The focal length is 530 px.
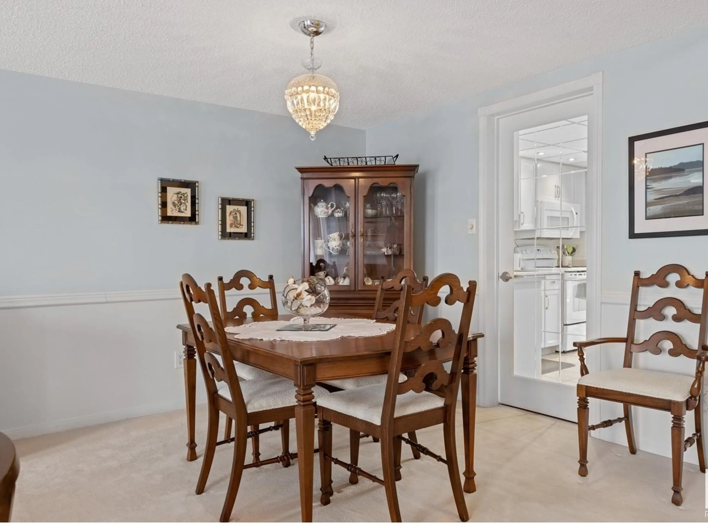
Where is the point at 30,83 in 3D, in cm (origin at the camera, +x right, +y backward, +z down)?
(-202, -334, -114)

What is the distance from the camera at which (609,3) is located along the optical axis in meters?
2.41

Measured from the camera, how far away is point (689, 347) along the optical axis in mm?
2727

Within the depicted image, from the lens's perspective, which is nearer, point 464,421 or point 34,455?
point 464,421

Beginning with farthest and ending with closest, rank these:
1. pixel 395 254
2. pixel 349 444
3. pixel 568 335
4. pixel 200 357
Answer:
pixel 395 254 > pixel 568 335 > pixel 349 444 > pixel 200 357

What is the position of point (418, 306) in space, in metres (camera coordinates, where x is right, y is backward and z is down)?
(0.27, -2.26, 0.17)

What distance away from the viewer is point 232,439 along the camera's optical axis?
2355 mm

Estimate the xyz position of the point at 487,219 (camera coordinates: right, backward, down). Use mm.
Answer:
(955, -3818, -332)

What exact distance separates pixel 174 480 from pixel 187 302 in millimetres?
878

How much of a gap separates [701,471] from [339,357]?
2.00 m

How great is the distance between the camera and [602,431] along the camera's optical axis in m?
3.16

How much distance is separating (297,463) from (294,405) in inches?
20.6

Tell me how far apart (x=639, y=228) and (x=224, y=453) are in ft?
8.52

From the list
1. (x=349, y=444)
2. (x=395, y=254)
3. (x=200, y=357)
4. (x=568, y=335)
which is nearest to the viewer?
(x=200, y=357)

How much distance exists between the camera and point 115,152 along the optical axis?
3639 mm

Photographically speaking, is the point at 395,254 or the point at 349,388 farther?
the point at 395,254

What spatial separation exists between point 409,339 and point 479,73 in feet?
6.93

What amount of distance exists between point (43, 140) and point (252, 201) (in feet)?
4.86

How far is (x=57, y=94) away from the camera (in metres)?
3.43

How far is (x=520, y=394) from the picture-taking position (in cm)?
379

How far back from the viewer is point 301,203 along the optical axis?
447 cm

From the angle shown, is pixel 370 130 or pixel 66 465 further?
pixel 370 130

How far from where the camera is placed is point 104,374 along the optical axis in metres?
3.59
